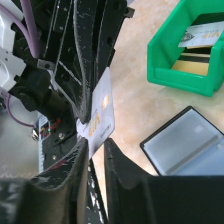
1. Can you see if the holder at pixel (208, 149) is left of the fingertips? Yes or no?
no
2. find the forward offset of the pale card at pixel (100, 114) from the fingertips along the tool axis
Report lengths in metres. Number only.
0.012
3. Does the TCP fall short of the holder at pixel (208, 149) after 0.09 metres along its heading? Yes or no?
no
